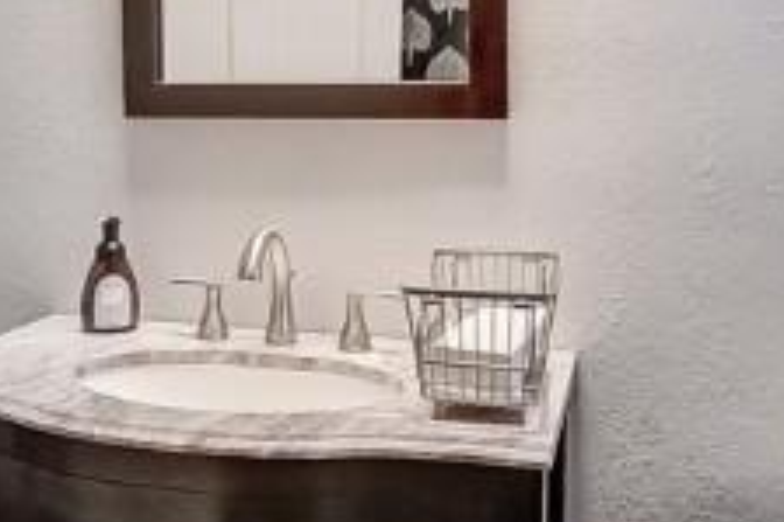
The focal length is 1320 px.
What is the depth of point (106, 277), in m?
1.823
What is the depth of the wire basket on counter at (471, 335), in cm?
140.7
